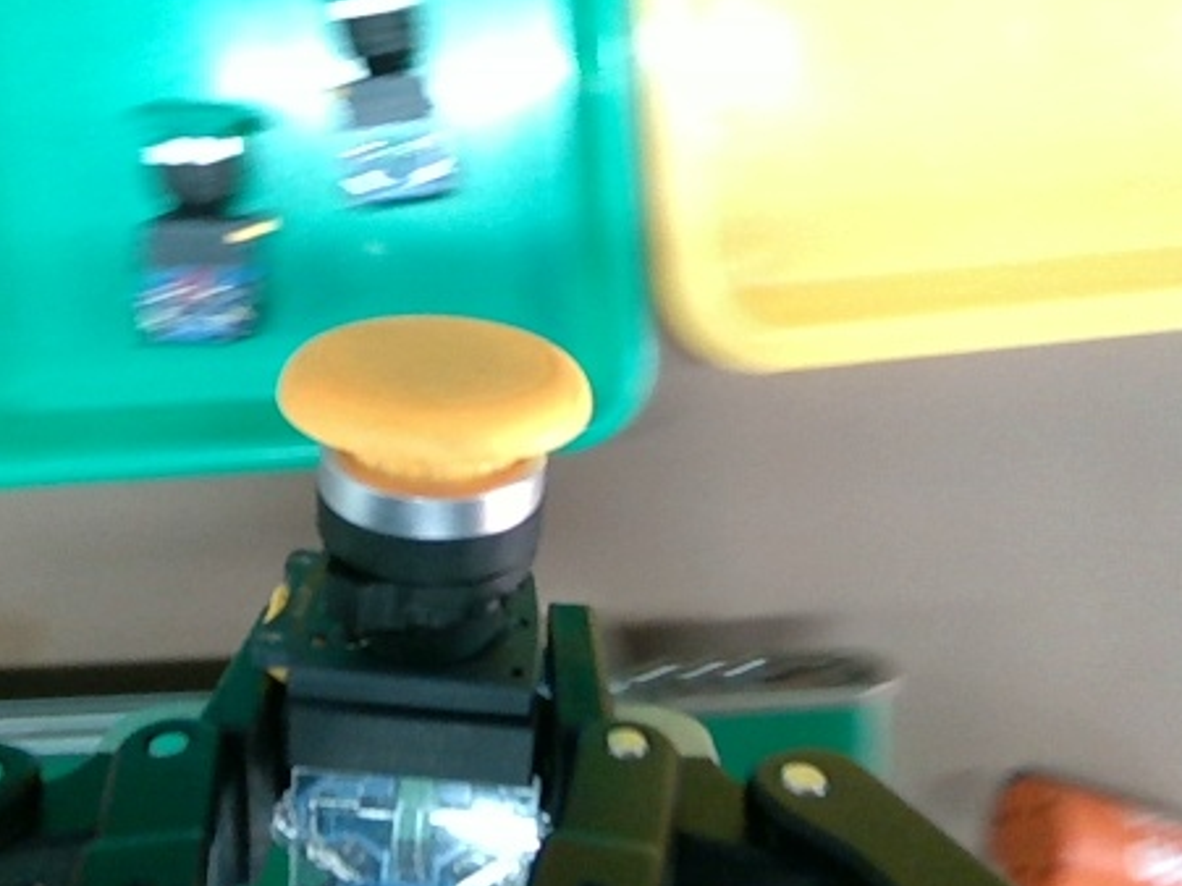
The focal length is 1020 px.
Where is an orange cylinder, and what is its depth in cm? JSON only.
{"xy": [1088, 855], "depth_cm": 37.8}
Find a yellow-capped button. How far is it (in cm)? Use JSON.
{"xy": [436, 404], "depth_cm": 12.9}
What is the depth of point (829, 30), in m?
0.353
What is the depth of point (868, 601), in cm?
38.2
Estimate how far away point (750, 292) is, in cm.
36.0
